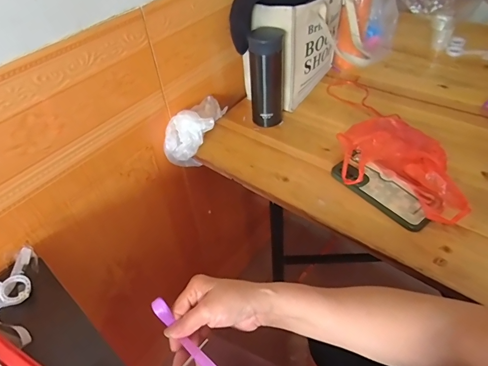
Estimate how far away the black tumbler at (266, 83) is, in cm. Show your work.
Edge pixels: (266, 27), (266, 127)
Real size across the line of sight: about 19.8 cm
Size in pixels = 127 - 27 = 100 px
Focal length: about 350 px
Distance = focal length * real size / size in pixels = 350 * 19.8 / 100 = 69.3 cm
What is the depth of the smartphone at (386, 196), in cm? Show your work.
Edge pixels: (340, 161), (427, 224)
Real size across the line of sight: about 17.0 cm
Size in pixels = sqrt((427 - 340)^2 + (224 - 161)^2) = 107 px
Distance = focal length * real size / size in pixels = 350 * 17.0 / 107 = 55.6 cm
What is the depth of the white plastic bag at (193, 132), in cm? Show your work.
Edge pixels: (209, 95), (177, 165)
Real size across the line of sight: about 15.8 cm
Size in pixels = sqrt((209 - 177)^2 + (165 - 95)^2) = 77 px
Distance = focal length * real size / size in pixels = 350 * 15.8 / 77 = 71.8 cm
